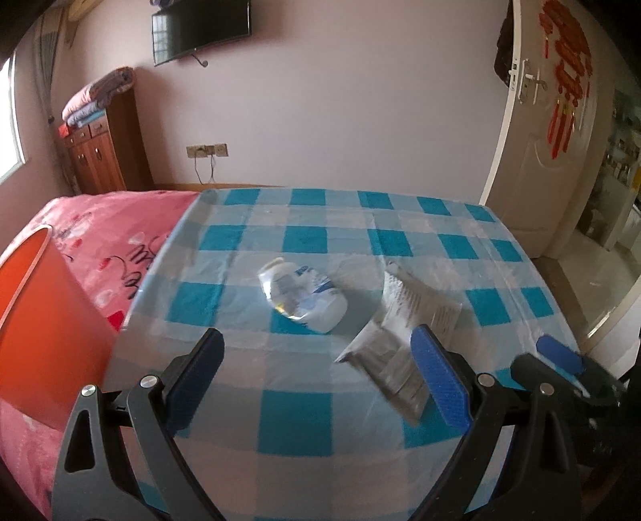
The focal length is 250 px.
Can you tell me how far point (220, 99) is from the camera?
1.18 metres

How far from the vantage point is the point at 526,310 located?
23.8 centimetres

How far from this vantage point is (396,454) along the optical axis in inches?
5.51

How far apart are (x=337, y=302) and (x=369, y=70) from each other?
1298mm

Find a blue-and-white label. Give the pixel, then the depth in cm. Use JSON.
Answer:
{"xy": [302, 295], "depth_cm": 23.2}

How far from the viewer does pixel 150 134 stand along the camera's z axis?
4.521 feet

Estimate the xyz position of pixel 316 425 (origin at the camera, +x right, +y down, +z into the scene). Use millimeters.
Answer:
(0, 126, 160)

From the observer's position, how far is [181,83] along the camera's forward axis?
110.2 cm

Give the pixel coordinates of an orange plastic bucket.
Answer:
(36, 321)

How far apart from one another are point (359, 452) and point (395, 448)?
29 mm

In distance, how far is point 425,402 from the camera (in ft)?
0.54

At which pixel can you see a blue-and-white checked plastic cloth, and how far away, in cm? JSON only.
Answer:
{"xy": [296, 417], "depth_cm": 16.4}

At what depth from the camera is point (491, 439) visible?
4.0 centimetres

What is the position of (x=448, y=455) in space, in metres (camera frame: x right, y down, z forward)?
(0.107, 0.158, 0.133)

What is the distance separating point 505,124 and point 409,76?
1.864 ft

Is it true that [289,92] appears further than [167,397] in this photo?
Yes

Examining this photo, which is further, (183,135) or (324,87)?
(183,135)

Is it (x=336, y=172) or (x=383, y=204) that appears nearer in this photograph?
(x=383, y=204)

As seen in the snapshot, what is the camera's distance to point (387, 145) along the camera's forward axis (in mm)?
1246

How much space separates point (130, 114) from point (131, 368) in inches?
78.59

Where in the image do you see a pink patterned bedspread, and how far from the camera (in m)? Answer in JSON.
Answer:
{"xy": [116, 237], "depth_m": 0.493}
